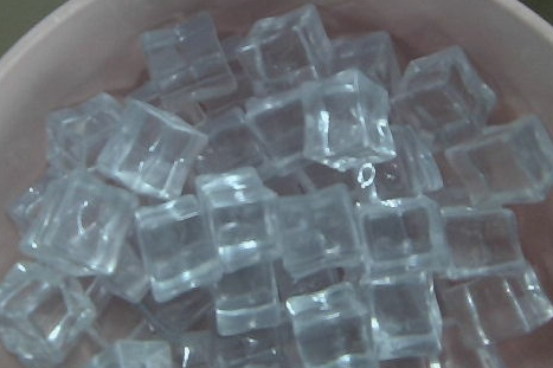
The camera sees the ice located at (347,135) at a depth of 159 millimetres.
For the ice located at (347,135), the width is 24 millimetres.
